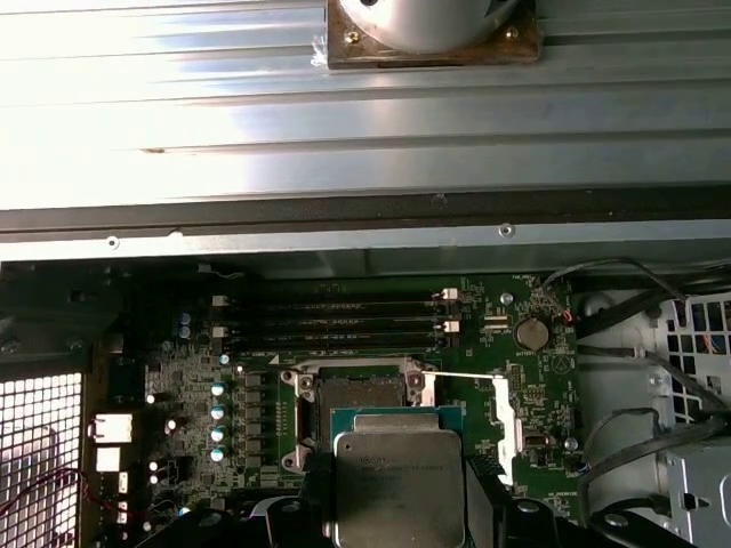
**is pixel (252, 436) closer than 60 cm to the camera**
yes

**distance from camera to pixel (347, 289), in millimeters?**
304 mm

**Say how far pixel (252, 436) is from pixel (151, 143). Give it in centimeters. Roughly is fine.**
23 cm

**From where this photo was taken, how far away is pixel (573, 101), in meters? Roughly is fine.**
0.33 m

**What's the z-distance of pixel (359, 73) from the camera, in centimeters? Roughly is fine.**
34 cm

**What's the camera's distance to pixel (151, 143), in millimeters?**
339 mm

